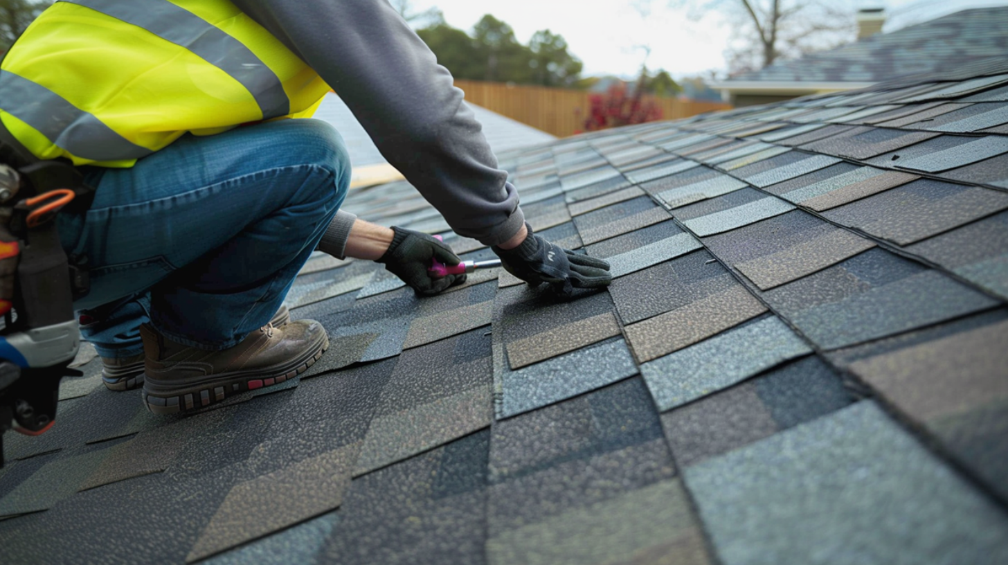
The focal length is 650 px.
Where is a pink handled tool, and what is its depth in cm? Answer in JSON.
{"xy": [459, 267], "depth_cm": 114.1}
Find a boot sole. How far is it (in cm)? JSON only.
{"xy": [223, 384], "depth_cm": 93.2}
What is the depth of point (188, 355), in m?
0.924
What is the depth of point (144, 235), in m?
0.787
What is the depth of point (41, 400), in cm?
74.5
